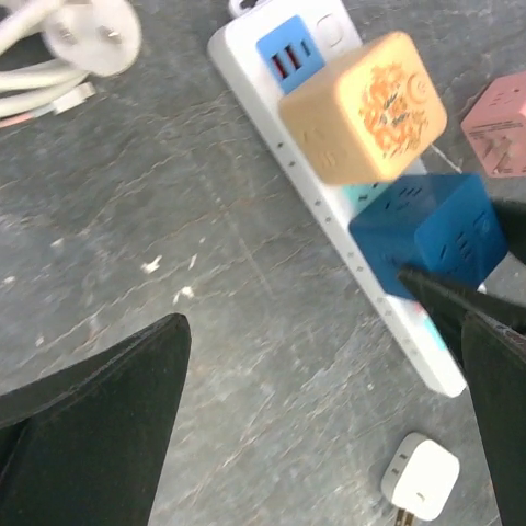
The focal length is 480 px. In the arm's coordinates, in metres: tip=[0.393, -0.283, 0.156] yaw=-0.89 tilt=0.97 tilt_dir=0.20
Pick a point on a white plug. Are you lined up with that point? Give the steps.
White plug: at (423, 470)
Where the gripper would land if lowered vertically: (183, 284)
Error right in the picture ≈ 0.183 m
Error up in the picture ≈ -0.159 m
Picture right, in the arm's axes = (cos(yaw), sin(yaw)) = (cos(-0.89), sin(-0.89)) = (0.629, -0.777)
Picture up, in the arm's axes = (-sin(yaw), cos(yaw)) = (0.777, 0.629)
Move = error right × picture right + error up × picture up = 0.183 × (0.629, -0.777) + (-0.159) × (0.777, 0.629) = (-0.008, -0.242) m
Target = tip + move = (0.393, -0.283) + (-0.008, -0.242) = (0.385, -0.525) m
Distance to move = √((-0.008)² + (-0.242)²) = 0.242 m
Lined up (within 0.02 m)? 0.242 ≥ 0.02, so no
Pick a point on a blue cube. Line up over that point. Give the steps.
Blue cube: at (426, 227)
Where the gripper would land if lowered vertically: (183, 284)
Error right in the picture ≈ 0.100 m
Error up in the picture ≈ 0.031 m
Picture right, in the arm's axes = (cos(yaw), sin(yaw)) = (cos(-0.89), sin(-0.89)) = (0.629, -0.777)
Picture up, in the arm's axes = (-sin(yaw), cos(yaw)) = (0.777, 0.629)
Move = error right × picture right + error up × picture up = 0.100 × (0.629, -0.777) + 0.031 × (0.777, 0.629) = (0.087, -0.058) m
Target = tip + move = (0.393, -0.283) + (0.087, -0.058) = (0.480, -0.341) m
Distance to move = √(0.087² + (-0.058)²) = 0.105 m
Already lined up (within 0.02 m)? 0.105 ≥ 0.02, so no
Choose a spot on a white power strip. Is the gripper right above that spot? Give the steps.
White power strip: at (336, 203)
Where the gripper would land if lowered vertically: (183, 284)
Error right in the picture ≈ 0.082 m
Error up in the picture ≈ 0.046 m
Picture right, in the arm's axes = (cos(yaw), sin(yaw)) = (cos(-0.89), sin(-0.89)) = (0.629, -0.777)
Picture up, in the arm's axes = (-sin(yaw), cos(yaw)) = (0.777, 0.629)
Move = error right × picture right + error up × picture up = 0.082 × (0.629, -0.777) + 0.046 × (0.777, 0.629) = (0.087, -0.035) m
Target = tip + move = (0.393, -0.283) + (0.087, -0.035) = (0.480, -0.318) m
Distance to move = √(0.087² + (-0.035)²) = 0.094 m
Lined up (within 0.02 m)? 0.094 ≥ 0.02, so no
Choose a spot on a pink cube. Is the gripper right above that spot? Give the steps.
Pink cube: at (521, 125)
Where the gripper would land if lowered vertically: (183, 284)
Error right in the picture ≈ 0.230 m
Error up in the picture ≈ 0.106 m
Picture right, in the arm's axes = (cos(yaw), sin(yaw)) = (cos(-0.89), sin(-0.89)) = (0.629, -0.777)
Picture up, in the arm's axes = (-sin(yaw), cos(yaw)) = (0.777, 0.629)
Move = error right × picture right + error up × picture up = 0.230 × (0.629, -0.777) + 0.106 × (0.777, 0.629) = (0.227, -0.112) m
Target = tip + move = (0.393, -0.283) + (0.227, -0.112) = (0.620, -0.395) m
Distance to move = √(0.227² + (-0.112)²) = 0.253 m
Lined up (within 0.02 m)? 0.253 ≥ 0.02, so no
